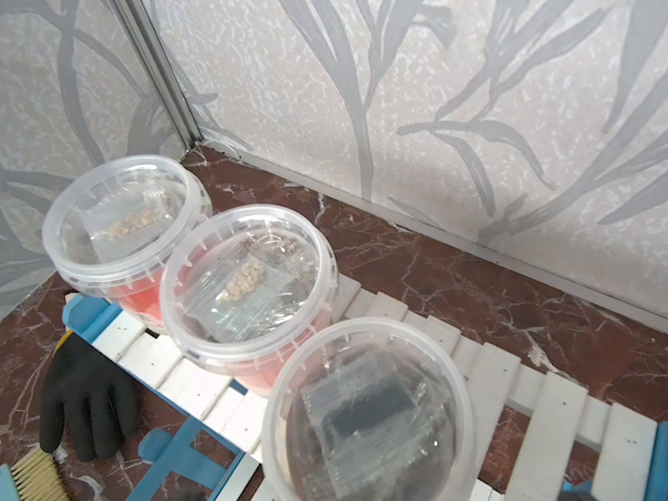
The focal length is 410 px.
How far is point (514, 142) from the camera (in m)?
0.48
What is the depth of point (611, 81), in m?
0.39
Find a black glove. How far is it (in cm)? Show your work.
Pixel: (88, 388)
Endpoints: (42, 388), (138, 412)
Span in the image = √((138 - 42)² + (412 - 388)²) = 99 px
Physical span ≈ 11.9 cm
Depth = focal length · physical span / span in the image = 410 · 11.9 / 99 = 49.3 cm
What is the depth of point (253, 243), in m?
0.18
